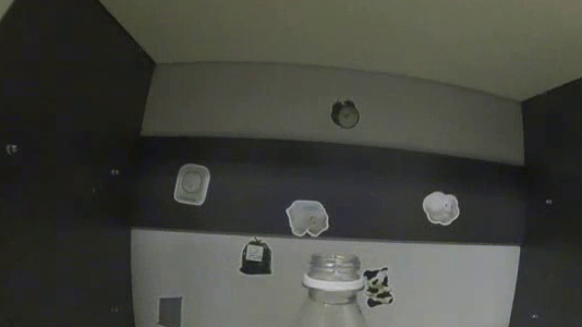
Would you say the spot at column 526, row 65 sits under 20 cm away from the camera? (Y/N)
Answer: N
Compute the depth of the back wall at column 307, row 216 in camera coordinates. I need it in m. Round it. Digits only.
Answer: 0.36
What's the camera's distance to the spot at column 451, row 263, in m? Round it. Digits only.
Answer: 0.36
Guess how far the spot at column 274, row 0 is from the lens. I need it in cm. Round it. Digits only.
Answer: 28
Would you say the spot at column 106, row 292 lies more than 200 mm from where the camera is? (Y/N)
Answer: Y
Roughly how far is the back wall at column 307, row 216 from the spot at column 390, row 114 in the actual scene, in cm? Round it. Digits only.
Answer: 17
